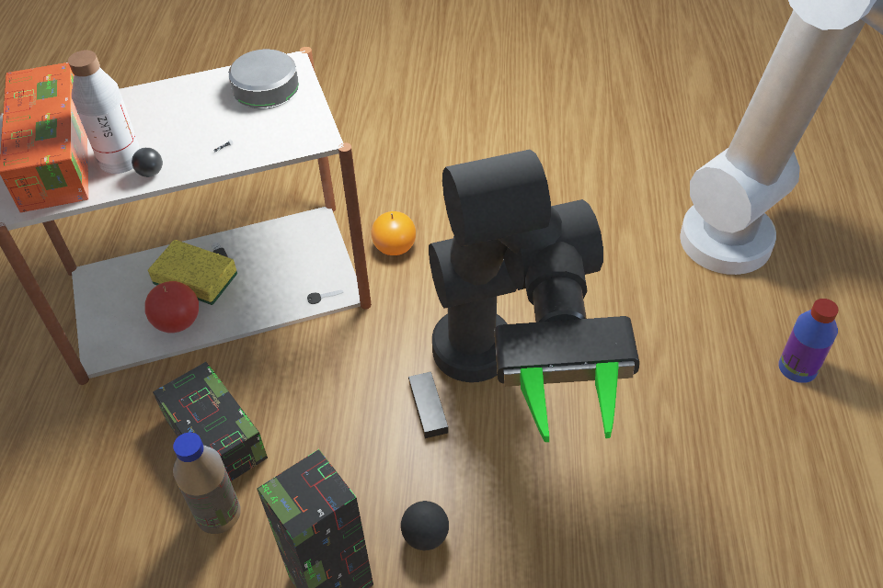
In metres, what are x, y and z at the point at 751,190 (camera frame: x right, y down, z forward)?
(0.418, -0.139, 1.234)

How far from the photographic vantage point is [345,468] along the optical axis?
1.16 metres

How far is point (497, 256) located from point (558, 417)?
0.933ft

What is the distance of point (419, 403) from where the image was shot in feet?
3.93

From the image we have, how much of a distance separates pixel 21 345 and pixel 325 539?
0.64 meters

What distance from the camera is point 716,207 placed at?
1.29 metres

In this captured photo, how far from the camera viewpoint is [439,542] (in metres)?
1.06

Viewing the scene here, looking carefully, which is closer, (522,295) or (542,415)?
(542,415)

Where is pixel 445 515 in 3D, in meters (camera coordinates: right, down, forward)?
(0.005, 0.259, 1.067)

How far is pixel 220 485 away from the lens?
104.1cm

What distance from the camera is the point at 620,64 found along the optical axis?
1690 millimetres

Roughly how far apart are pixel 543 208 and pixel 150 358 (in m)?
0.64

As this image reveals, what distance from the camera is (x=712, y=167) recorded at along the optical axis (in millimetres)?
1252

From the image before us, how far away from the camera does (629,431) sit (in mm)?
1183

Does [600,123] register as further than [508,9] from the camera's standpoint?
No

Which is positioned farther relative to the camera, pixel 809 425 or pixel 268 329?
pixel 268 329

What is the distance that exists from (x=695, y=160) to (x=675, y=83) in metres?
0.21
